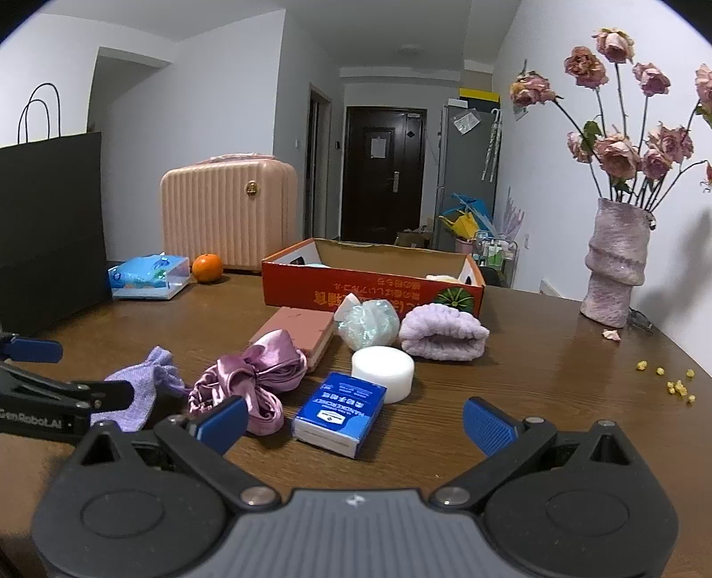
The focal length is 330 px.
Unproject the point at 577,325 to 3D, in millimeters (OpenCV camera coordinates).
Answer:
(401, 8, 509)

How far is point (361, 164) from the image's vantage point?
4.524 m

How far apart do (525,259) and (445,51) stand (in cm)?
299.4

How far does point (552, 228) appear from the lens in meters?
1.358

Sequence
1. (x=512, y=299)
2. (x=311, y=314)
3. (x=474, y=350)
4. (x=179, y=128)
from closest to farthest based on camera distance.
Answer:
(x=474, y=350) < (x=311, y=314) < (x=512, y=299) < (x=179, y=128)

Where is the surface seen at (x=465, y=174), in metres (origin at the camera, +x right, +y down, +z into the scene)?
(1.001, -1.366, 2.749)

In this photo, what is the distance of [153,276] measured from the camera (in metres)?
0.494

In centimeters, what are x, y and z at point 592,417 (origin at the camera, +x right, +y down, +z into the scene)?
(24.8, 10.2, 27.5)

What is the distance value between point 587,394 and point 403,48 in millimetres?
4241

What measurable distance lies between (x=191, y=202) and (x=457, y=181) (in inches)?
107.56

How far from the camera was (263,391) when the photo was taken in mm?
264

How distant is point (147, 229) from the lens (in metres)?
3.094

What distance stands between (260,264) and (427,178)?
4.430m

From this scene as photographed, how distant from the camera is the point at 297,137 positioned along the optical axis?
2.999 metres

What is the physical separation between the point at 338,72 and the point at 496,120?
101.97 inches

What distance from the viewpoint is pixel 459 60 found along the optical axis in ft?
9.928

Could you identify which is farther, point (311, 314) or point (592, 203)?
point (592, 203)

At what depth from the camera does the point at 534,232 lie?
1.626 metres

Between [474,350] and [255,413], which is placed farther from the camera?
[474,350]

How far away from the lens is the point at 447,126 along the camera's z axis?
259.8cm

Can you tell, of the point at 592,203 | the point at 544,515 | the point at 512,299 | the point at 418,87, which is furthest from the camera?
the point at 418,87

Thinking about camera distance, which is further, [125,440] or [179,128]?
[179,128]
